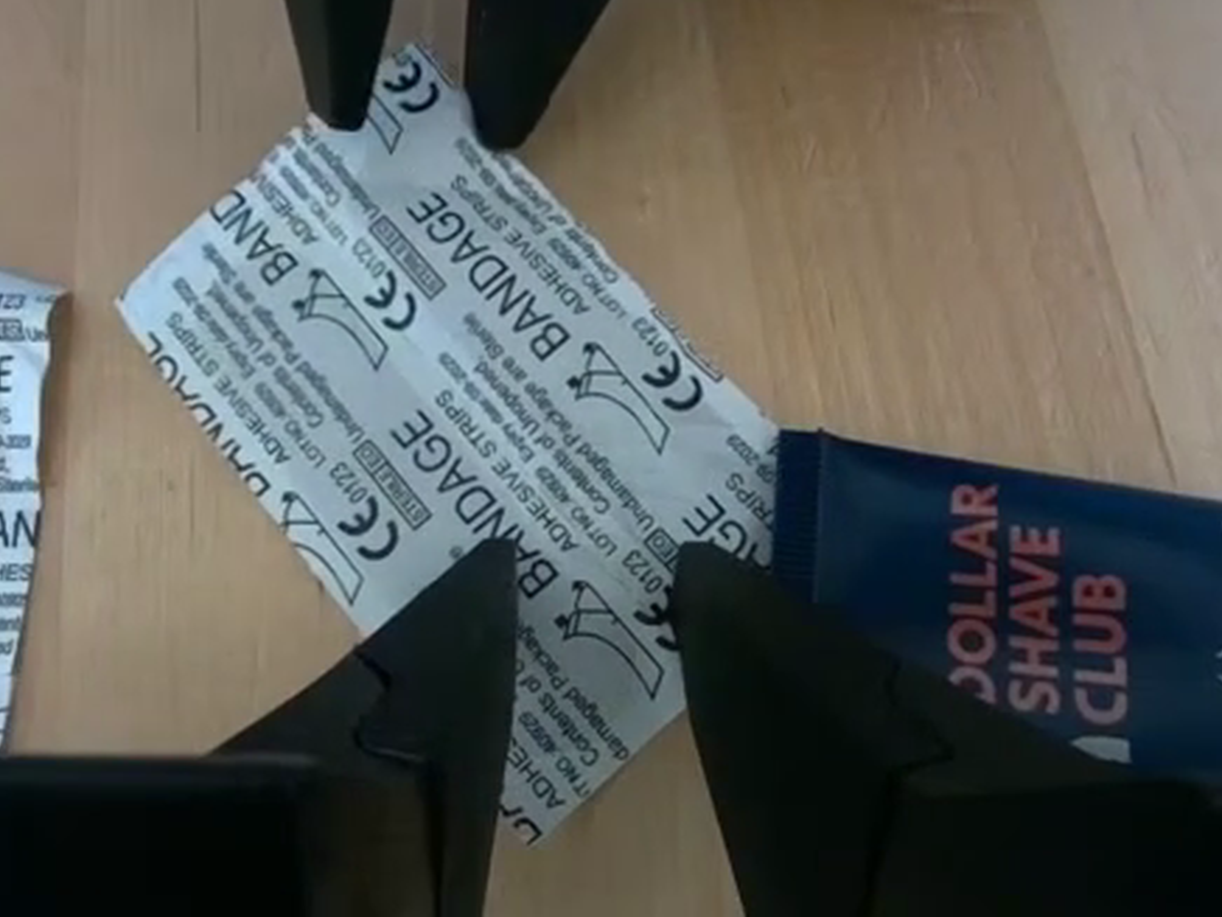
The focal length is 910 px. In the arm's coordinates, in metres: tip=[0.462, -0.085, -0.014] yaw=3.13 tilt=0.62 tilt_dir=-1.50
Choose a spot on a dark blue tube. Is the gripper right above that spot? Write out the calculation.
Dark blue tube: pixel (1063, 640)
Going straight down, the gripper lands at: (596, 579)
Error right in the picture: about 0.047 m
Error up in the picture: about -0.008 m
Picture right, in the arm's axes = (cos(yaw), sin(yaw)) = (cos(3.13), sin(3.13)) = (-1.000, 0.012)
Picture up, in the arm's axes = (-sin(yaw), cos(yaw)) = (-0.012, -1.000)
Move = error right * picture right + error up * picture up = 0.047 * (-1.000, 0.012) + (-0.008) * (-0.012, -1.000) = (-0.047, 0.009) m
New position = tip + move = (0.462, -0.085) + (-0.047, 0.009) = (0.415, -0.076) m
Distance to move = sqrt((-0.047)^2 + 0.009^2) = 0.048 m
Lined up (within 0.02 m)? 0.048 >= 0.02, so no
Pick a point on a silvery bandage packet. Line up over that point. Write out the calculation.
Silvery bandage packet: pixel (452, 388)
Going straight down, the gripper lands at: (596, 579)
Error right in the picture: about -0.017 m
Error up in the picture: about 0.023 m
Picture right, in the arm's axes = (cos(yaw), sin(yaw)) = (cos(3.13), sin(3.13)) = (-1.000, 0.012)
Picture up, in the arm's axes = (-sin(yaw), cos(yaw)) = (-0.012, -1.000)
Move = error right * picture right + error up * picture up = -0.017 * (-1.000, 0.012) + 0.023 * (-0.012, -1.000) = (0.017, -0.023) m
New position = tip + move = (0.462, -0.085) + (0.017, -0.023) = (0.479, -0.108) m
Distance to move = sqrt(0.017^2 + (-0.023)^2) = 0.029 m
Lined up already (within 0.02 m)? 0.029 >= 0.02, so no
